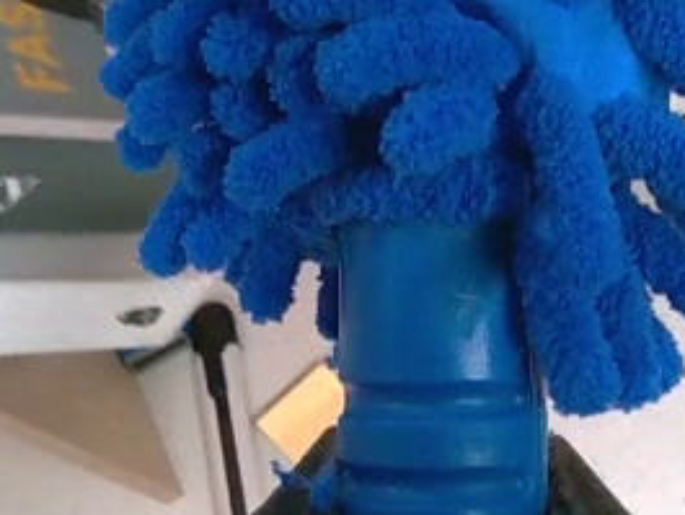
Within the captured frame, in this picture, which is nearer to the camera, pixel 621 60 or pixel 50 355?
pixel 621 60

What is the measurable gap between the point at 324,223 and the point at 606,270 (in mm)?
31

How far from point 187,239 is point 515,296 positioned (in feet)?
0.129

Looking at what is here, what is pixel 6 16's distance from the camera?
0.937ft

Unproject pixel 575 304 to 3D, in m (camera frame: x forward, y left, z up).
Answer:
(0.103, -0.024, -0.005)

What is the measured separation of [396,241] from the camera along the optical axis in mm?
109

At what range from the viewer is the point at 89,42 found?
0.296 metres

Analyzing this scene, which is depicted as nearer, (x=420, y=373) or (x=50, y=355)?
(x=420, y=373)

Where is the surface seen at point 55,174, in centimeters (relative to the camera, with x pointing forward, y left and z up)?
(27.7, 7.4, 2.1)

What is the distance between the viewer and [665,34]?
0.348ft

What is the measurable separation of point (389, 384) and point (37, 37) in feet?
0.686

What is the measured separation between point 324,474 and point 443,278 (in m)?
0.030

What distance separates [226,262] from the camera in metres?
0.124

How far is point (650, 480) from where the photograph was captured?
51.6 centimetres

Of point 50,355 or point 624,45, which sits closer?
point 624,45

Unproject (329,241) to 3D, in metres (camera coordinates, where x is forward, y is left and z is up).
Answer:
(0.119, 0.001, 0.002)

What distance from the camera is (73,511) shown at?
0.606 m

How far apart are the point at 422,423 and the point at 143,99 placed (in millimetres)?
47

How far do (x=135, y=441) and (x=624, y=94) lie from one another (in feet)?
1.625

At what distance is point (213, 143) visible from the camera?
0.118m

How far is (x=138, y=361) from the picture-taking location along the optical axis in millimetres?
622
